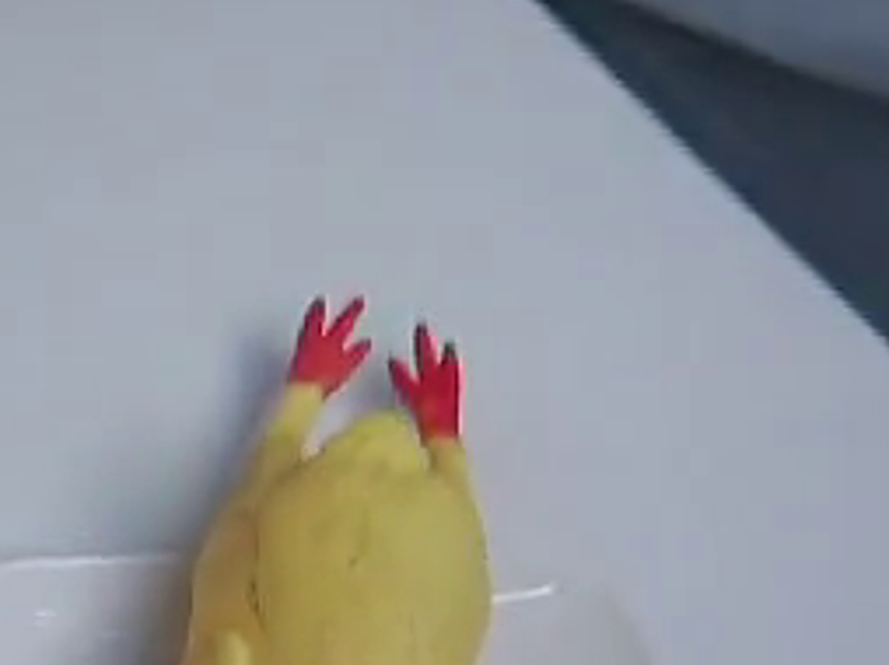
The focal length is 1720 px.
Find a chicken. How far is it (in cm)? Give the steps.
Position in the image: (344, 554)
Endpoints: (201, 554), (484, 554)
Apparent span = 484 - 201 = 283 px
True span: about 8.0 cm
Distance = focal length * true span / apparent span = 1720 * 8.0 / 283 = 48.6 cm
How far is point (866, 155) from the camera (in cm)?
95.9
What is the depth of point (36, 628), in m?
0.533
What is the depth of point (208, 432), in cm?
60.2
